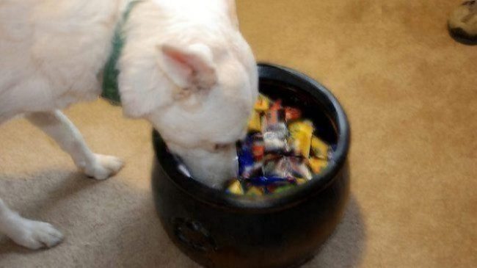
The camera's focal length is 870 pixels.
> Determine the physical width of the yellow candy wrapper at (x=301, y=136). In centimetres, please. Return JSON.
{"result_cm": 3.2}
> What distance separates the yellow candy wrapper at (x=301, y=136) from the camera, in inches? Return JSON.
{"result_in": 53.0}
